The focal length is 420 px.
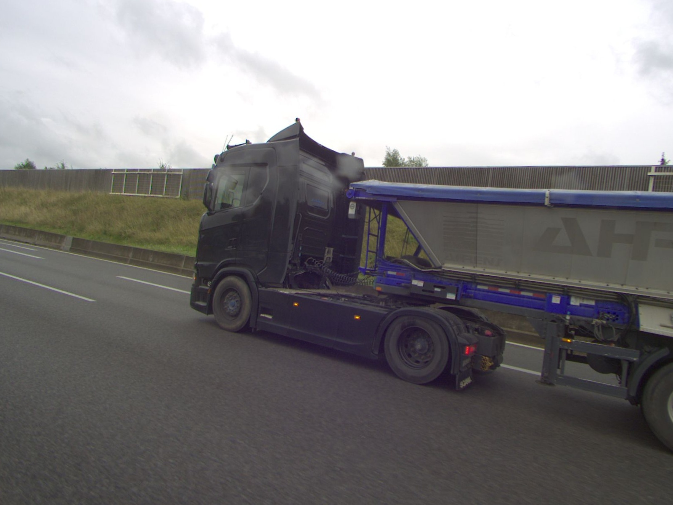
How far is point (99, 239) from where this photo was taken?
3010cm

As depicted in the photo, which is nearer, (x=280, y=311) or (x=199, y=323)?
(x=280, y=311)

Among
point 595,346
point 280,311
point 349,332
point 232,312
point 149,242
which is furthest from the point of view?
point 149,242

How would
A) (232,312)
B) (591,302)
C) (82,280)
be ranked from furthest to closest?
(82,280) → (232,312) → (591,302)

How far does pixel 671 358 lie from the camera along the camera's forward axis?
4.35 meters

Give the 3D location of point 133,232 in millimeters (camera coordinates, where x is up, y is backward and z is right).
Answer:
(1300, -29047, -13942)

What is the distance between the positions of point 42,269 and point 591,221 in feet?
53.5

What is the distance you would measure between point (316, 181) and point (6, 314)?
5.42 metres

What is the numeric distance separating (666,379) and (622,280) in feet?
4.11

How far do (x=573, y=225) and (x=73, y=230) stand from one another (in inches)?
1425

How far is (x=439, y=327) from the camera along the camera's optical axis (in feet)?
19.1

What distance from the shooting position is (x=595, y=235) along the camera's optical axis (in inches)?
199

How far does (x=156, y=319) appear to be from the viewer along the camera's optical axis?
26.8ft

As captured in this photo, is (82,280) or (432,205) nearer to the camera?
(432,205)

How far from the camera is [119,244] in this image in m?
28.6

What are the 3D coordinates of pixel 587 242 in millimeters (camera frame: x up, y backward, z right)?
(120, -5143, 3157)

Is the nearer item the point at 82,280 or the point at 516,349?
the point at 516,349

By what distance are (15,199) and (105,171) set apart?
11.7 meters

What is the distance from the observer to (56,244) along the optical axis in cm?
2793

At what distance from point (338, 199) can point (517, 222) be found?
112 inches

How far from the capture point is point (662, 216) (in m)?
4.60

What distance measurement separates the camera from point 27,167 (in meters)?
56.4

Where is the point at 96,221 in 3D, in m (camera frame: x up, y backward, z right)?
(2.30, -33.23, -18.87)
